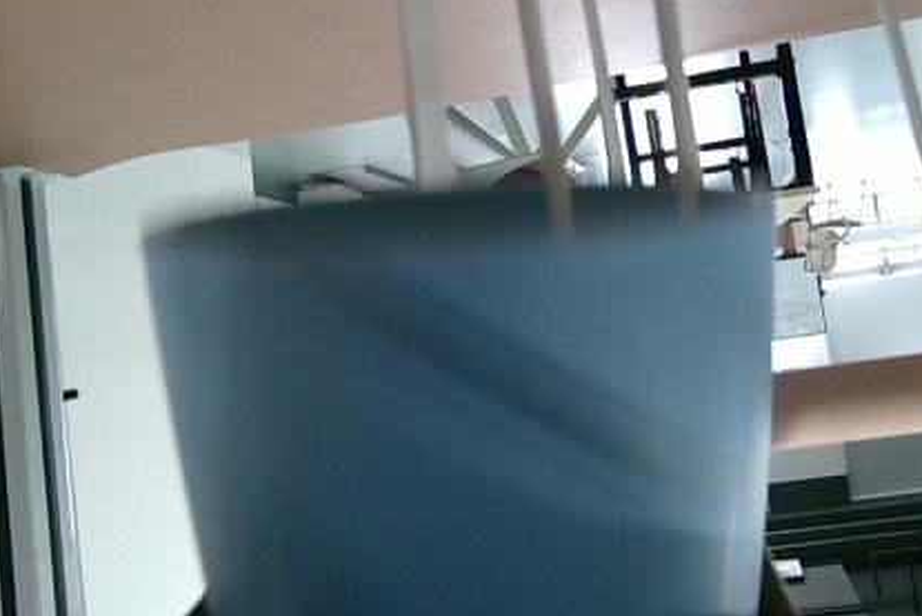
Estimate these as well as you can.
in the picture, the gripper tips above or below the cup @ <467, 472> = below
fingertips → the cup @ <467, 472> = 3.2in
